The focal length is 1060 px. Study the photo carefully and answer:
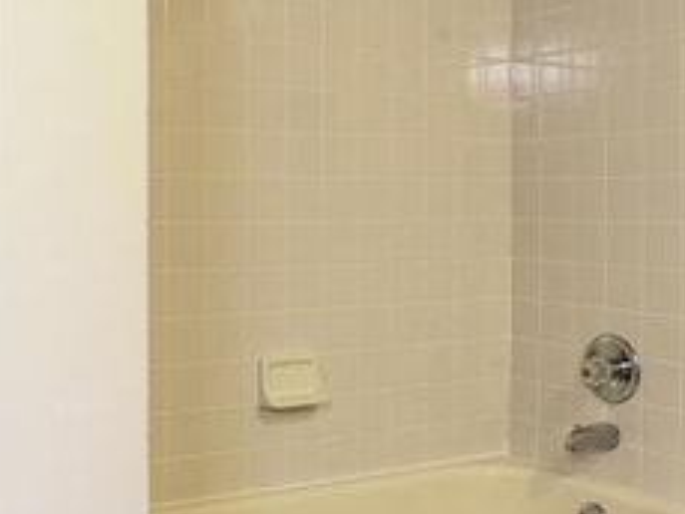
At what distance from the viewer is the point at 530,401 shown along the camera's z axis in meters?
2.96

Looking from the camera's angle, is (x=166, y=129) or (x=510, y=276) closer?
(x=166, y=129)

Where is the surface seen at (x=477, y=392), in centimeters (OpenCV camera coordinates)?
(36, 37, 297)

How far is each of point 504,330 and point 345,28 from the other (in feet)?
3.14

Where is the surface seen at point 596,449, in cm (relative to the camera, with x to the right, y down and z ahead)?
(62, 48, 271)

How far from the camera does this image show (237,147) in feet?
8.29

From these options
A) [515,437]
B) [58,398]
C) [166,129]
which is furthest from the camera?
[515,437]

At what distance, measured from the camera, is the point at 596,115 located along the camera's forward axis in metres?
2.73

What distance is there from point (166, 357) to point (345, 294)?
1.70 feet

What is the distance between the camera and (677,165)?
254 cm

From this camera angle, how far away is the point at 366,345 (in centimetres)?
276

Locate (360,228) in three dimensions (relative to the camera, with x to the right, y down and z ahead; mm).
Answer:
(41, -74, 2738)

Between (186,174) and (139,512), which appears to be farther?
(186,174)

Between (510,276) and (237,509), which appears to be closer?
(237,509)

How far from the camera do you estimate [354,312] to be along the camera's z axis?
2.74 meters

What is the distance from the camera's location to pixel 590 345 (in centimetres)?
274

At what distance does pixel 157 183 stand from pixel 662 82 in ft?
3.97

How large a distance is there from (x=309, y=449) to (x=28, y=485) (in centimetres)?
127

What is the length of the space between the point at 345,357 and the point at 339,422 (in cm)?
17

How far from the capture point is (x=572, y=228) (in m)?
2.82

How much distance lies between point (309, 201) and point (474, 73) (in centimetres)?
63

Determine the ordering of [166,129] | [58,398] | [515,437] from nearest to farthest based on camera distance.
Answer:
[58,398] < [166,129] < [515,437]

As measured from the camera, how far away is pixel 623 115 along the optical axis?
105 inches
